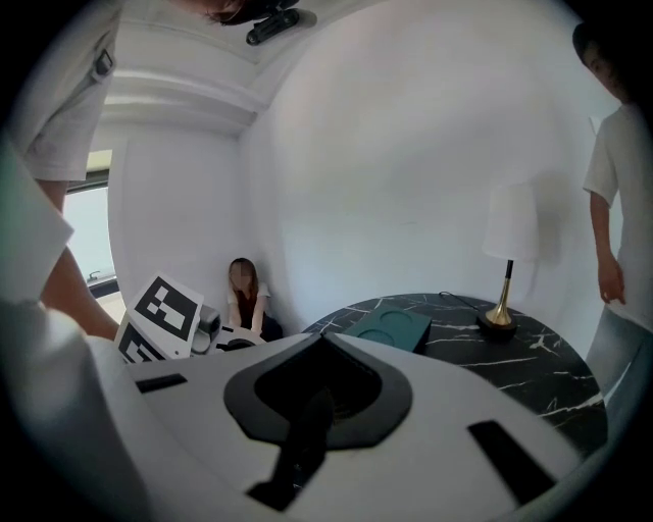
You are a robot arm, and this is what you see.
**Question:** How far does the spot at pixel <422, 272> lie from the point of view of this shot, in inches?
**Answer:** 22.7 in

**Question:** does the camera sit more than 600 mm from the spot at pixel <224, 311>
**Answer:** yep

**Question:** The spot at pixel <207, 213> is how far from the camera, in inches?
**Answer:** 41.4 in

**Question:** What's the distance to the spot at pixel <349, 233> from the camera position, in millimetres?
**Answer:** 736 mm

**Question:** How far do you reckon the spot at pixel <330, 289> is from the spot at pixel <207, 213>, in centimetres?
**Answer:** 114.9 cm

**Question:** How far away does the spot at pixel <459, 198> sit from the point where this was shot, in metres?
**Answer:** 0.436 m

